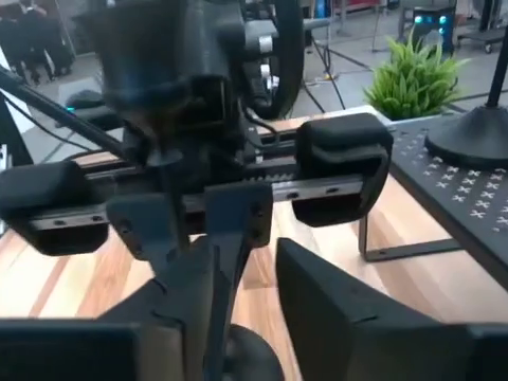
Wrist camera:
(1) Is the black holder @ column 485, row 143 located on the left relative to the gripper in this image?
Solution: No.
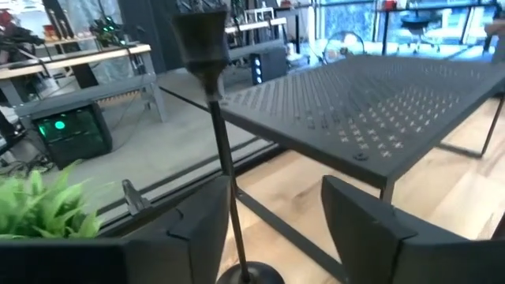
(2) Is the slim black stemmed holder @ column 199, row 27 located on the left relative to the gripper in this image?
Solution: Yes.
